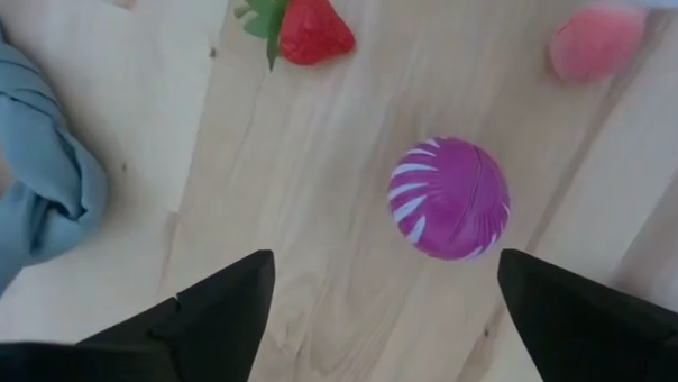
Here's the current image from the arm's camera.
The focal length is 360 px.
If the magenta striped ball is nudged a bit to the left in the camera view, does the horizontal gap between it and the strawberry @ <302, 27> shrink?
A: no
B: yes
B
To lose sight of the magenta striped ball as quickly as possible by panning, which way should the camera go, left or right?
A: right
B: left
B
